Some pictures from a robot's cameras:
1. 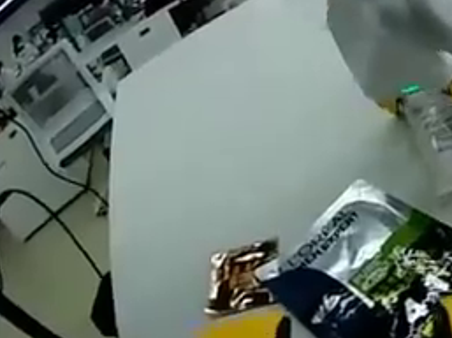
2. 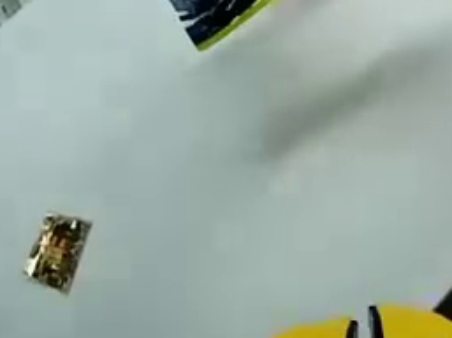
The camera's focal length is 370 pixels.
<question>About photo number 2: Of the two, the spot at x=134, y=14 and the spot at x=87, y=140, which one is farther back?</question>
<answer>the spot at x=134, y=14</answer>
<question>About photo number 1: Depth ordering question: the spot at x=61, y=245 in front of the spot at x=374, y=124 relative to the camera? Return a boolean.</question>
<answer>false</answer>
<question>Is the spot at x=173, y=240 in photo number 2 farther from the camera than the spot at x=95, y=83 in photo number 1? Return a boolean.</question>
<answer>false</answer>
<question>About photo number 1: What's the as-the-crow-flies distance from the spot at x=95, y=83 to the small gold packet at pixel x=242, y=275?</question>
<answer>1.827 m</answer>
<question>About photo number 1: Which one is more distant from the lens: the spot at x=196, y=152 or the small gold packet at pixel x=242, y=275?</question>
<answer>the spot at x=196, y=152</answer>
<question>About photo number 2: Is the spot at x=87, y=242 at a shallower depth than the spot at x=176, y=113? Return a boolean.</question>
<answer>true</answer>
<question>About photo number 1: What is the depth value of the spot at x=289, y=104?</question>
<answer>0.454 m</answer>
